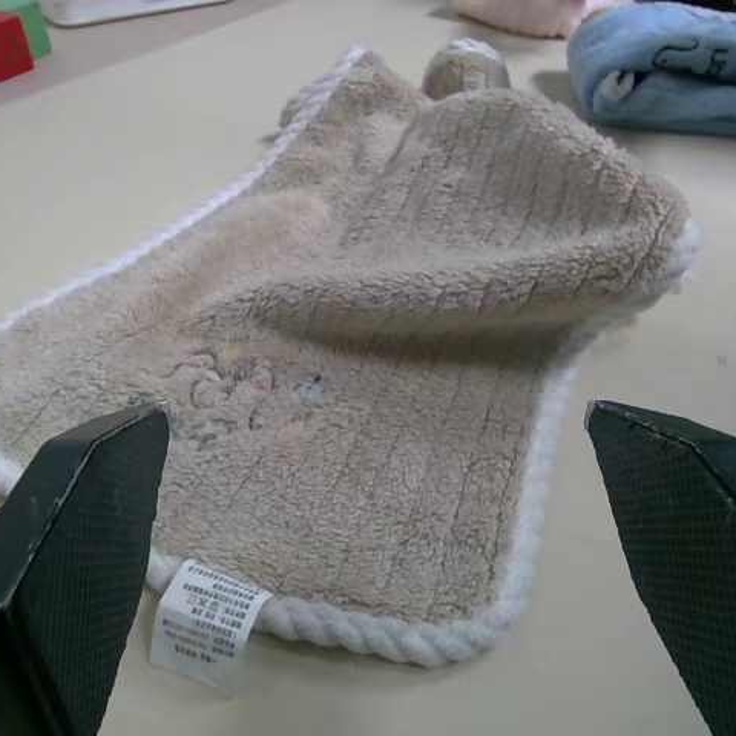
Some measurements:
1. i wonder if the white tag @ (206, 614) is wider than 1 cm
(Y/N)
Y.
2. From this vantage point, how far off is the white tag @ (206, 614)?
About 144 mm.
